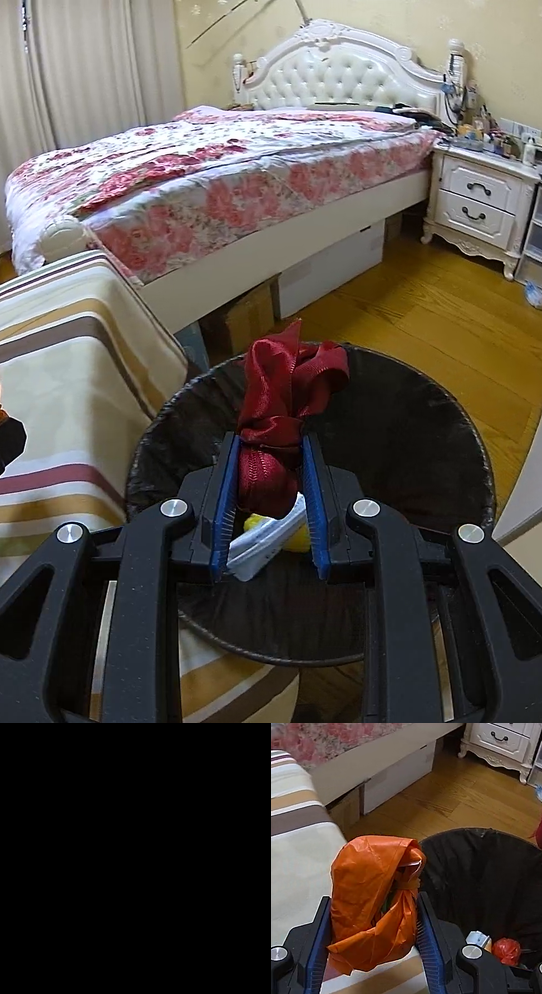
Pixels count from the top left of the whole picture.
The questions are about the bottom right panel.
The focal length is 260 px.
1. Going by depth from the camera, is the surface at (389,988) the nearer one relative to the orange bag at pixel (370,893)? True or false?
False
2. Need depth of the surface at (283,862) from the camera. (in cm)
The camera is 18.8 centimetres from the surface at (283,862).
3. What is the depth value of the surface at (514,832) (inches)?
I'd estimate 50.3 inches.
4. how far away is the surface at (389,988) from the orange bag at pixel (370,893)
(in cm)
That's roughly 7.4 centimetres.
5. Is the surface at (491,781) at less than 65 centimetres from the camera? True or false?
False
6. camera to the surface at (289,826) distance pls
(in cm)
That's 21.8 centimetres.
